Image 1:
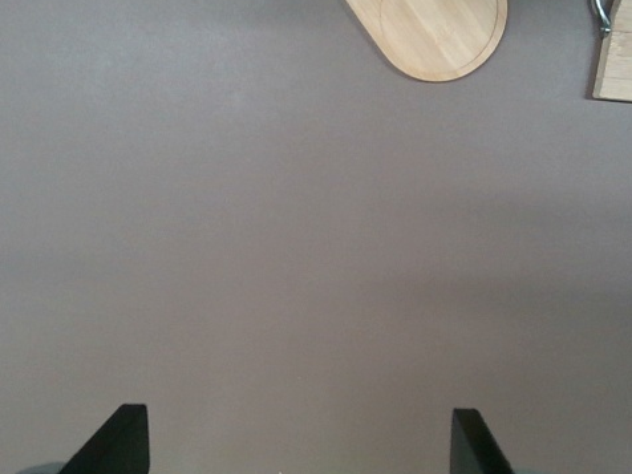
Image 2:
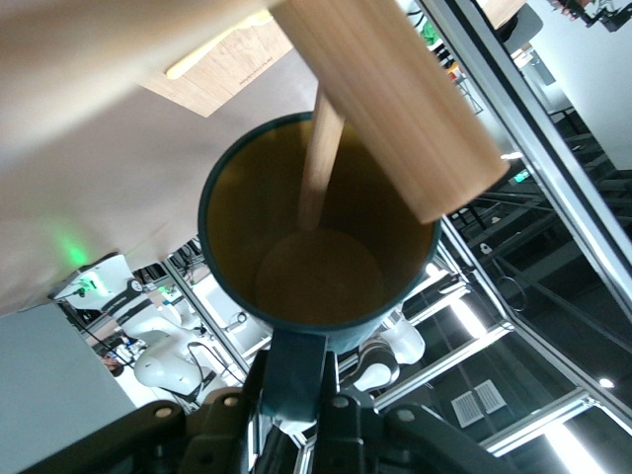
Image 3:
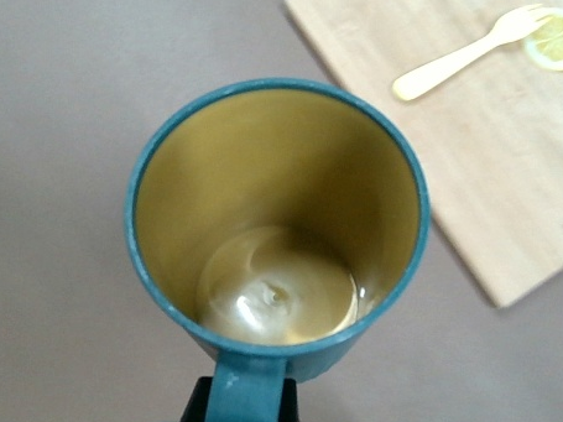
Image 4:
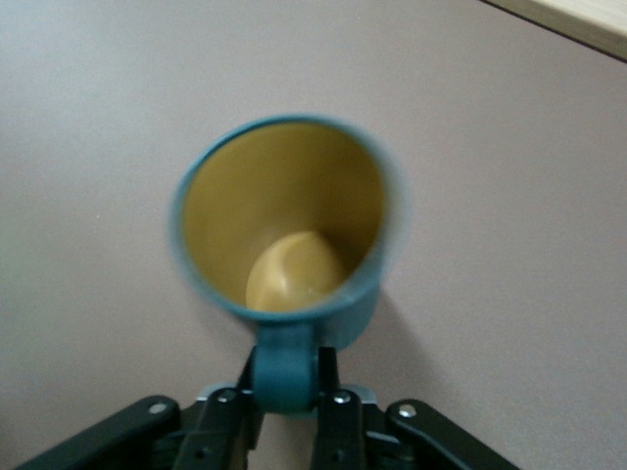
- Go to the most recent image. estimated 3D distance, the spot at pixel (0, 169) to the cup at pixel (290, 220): 30.7 cm
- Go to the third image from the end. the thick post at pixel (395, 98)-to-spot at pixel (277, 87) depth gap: 73.6 cm
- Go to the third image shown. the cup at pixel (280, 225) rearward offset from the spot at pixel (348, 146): 5.7 cm
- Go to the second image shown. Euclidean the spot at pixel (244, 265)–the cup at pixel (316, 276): 3.9 cm
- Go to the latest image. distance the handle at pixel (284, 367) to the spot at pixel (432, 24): 31.9 cm
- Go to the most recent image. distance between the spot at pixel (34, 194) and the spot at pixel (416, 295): 31.2 cm
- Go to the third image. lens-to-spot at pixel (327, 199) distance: 17.9 cm
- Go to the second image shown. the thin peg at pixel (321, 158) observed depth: 12.7 cm
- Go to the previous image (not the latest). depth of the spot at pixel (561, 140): 42.1 cm
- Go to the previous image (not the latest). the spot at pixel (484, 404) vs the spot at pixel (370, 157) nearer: The spot at pixel (370, 157)
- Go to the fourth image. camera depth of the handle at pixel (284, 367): 12.0 cm
